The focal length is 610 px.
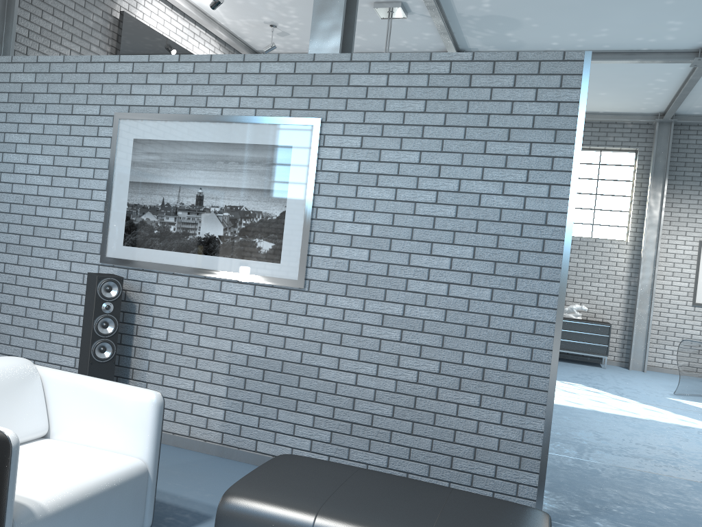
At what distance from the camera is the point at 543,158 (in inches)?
126

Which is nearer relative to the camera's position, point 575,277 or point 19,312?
point 19,312

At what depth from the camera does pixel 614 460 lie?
457 centimetres

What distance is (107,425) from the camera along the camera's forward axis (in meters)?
2.65

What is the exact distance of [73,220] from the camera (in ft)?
13.7

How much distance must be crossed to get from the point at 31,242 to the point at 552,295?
350 cm

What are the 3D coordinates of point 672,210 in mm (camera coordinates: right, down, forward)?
(5047, -835, 9553)

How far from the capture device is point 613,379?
8.41 m

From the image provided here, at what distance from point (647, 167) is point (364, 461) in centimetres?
819

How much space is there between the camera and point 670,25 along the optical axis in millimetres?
6224

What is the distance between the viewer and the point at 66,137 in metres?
4.21

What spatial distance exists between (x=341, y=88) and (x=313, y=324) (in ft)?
4.57

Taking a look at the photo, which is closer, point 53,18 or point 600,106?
point 53,18

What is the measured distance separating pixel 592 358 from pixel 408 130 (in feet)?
25.3

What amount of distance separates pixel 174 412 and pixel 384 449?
1392 mm

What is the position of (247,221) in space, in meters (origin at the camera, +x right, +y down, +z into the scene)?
(-0.63, -0.26, 3.73)

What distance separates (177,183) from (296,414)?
1638 millimetres

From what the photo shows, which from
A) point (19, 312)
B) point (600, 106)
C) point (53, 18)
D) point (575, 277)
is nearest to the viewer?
point (19, 312)

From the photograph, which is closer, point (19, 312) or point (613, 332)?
point (19, 312)

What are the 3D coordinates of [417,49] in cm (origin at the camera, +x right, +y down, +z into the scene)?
(84, -270, 767)

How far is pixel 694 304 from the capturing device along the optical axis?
9.41m

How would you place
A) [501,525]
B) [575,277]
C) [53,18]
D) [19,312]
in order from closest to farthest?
1. [501,525]
2. [19,312]
3. [53,18]
4. [575,277]

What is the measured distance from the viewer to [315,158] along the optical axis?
141 inches
